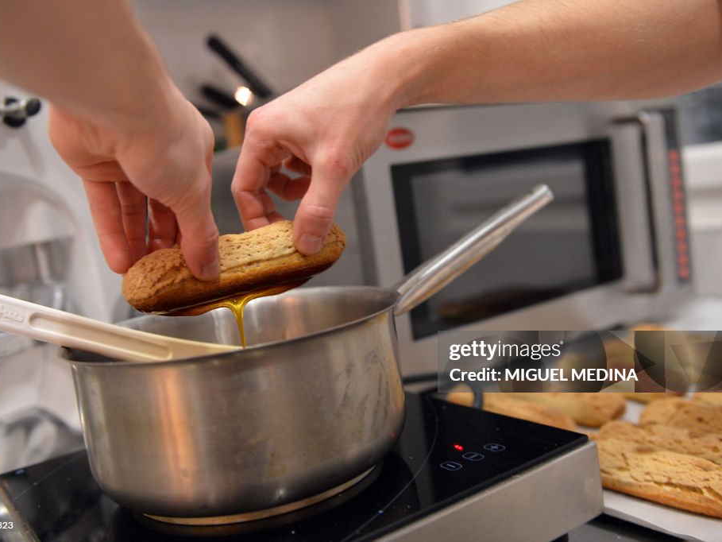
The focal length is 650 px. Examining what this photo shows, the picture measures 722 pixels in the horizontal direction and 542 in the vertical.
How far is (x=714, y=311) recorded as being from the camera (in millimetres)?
1238

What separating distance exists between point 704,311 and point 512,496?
3.12ft

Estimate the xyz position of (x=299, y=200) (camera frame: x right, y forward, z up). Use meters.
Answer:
(-0.07, 0.79, 0.09)

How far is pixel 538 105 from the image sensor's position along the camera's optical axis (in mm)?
1066

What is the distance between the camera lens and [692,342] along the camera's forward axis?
0.88m

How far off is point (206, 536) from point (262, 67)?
1.22 meters

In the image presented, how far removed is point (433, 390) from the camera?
0.90 m

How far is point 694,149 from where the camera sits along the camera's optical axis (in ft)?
5.32

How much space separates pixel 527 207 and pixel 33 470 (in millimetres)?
553

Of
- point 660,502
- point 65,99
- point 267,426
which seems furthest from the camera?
point 660,502

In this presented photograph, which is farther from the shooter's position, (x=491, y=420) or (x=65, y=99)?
(x=491, y=420)

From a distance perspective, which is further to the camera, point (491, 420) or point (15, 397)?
point (15, 397)

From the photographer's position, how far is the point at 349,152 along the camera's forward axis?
0.54m

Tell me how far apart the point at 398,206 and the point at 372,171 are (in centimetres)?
6

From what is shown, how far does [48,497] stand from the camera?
551 millimetres

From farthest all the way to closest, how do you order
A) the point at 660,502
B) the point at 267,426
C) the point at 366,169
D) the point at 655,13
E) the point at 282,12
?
the point at 282,12
the point at 366,169
the point at 655,13
the point at 660,502
the point at 267,426

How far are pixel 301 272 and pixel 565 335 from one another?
2.07ft

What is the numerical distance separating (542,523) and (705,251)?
1.28 metres

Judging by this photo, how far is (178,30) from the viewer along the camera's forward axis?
1.39 metres

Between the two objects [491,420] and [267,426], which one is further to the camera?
[491,420]

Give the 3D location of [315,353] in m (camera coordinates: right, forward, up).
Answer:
(-0.03, 0.43, -0.05)

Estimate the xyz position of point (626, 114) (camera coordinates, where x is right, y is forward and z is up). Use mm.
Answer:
(475, 1164, 281)

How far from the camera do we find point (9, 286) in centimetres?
75
